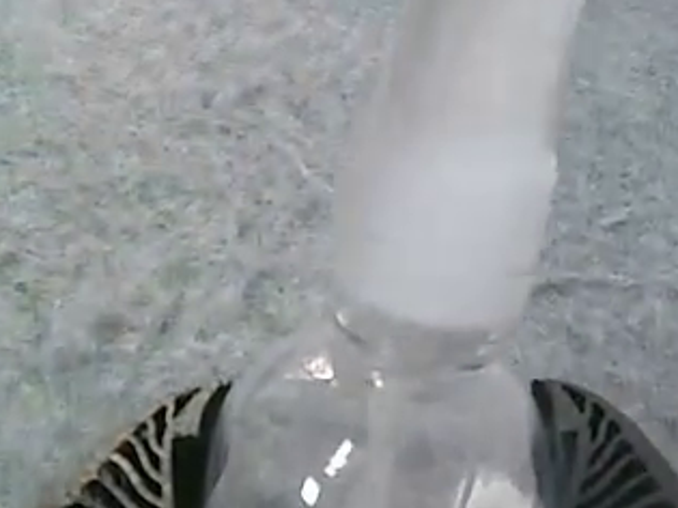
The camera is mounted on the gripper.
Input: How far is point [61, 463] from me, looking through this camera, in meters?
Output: 0.243 m
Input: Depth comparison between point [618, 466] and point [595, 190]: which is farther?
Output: Point [595, 190]
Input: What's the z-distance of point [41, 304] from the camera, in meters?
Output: 0.271 m
